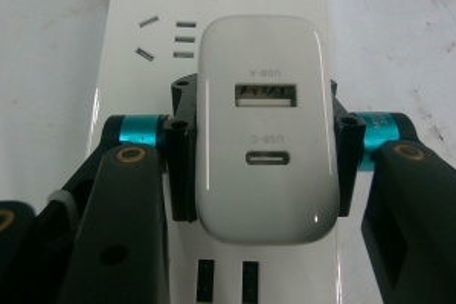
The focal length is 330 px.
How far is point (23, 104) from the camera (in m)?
0.148
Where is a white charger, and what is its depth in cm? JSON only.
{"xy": [266, 170], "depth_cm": 7.6}
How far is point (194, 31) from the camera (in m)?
0.126
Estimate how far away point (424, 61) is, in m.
0.157
